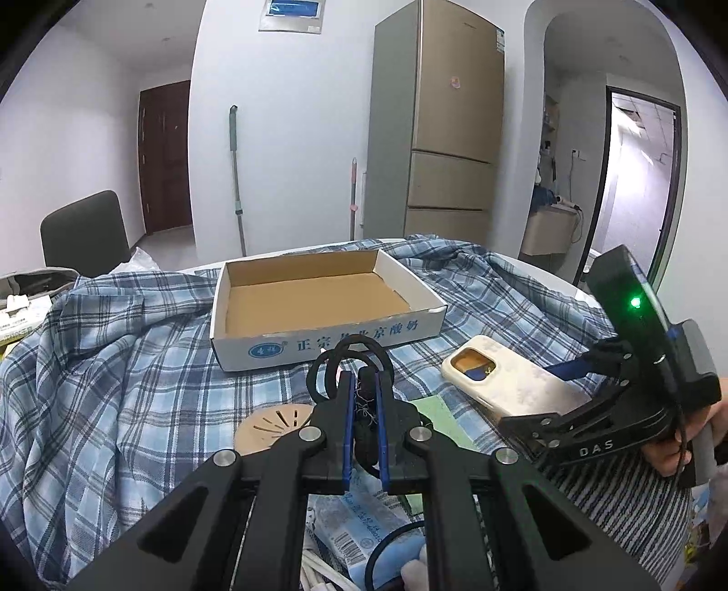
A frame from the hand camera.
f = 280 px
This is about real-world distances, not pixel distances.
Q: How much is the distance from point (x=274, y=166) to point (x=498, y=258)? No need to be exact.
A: About 122 cm
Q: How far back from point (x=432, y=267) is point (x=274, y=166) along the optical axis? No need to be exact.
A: About 74 cm
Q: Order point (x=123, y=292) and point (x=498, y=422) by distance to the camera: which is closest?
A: Point (x=498, y=422)
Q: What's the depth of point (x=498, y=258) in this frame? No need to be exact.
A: About 42 cm
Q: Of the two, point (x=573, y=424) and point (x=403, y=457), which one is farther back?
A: Point (x=573, y=424)
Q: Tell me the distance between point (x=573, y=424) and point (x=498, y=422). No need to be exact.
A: About 7 cm
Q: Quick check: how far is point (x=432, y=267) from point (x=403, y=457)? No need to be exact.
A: About 45 cm
